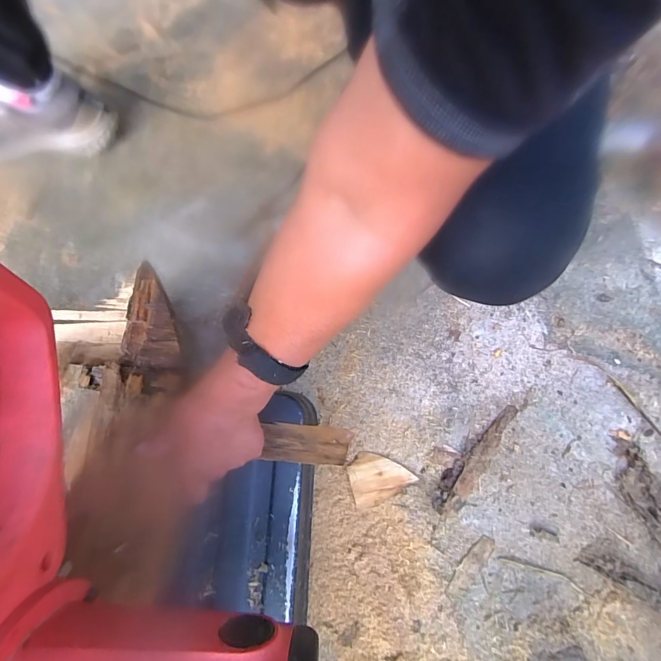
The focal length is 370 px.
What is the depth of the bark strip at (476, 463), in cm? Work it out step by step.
Edge pixels: (513, 404), (436, 510)
Actual size ≈ 16.2 cm
Size in the image = sqrt((513 - 436)^2 + (510 - 404)^2) = 131 px
Distance from the camera = focal length * actual size / size in the image = 370 * 16.2 / 131 = 45.8 cm
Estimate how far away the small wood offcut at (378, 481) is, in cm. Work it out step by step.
Edge pixels: (356, 508), (413, 473)
Actual size ≈ 8.4 cm
Size in the image = sqrt((413 - 356)^2 + (508 - 473)^2) = 67 px
Distance from the camera = focal length * actual size / size in the image = 370 * 8.4 / 67 = 46.4 cm
